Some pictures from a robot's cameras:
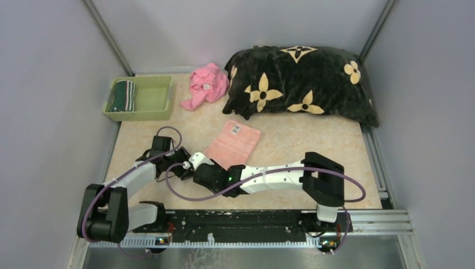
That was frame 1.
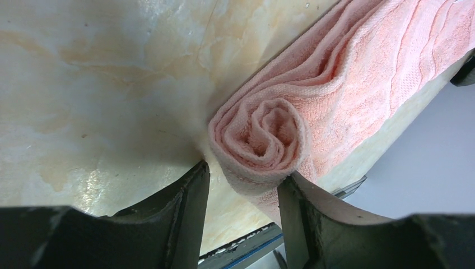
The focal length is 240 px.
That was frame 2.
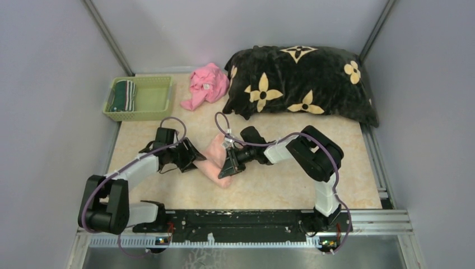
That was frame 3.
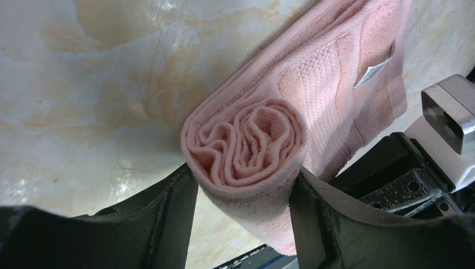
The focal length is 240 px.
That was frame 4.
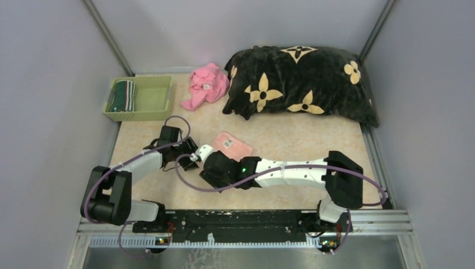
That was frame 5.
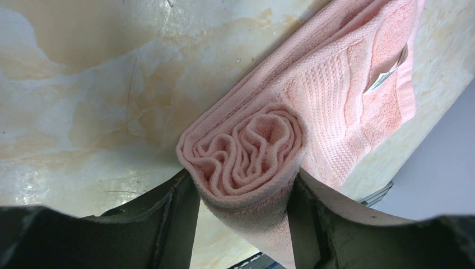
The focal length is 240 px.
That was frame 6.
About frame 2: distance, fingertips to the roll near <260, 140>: 3.2 cm
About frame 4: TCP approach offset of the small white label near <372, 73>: 8.9 cm
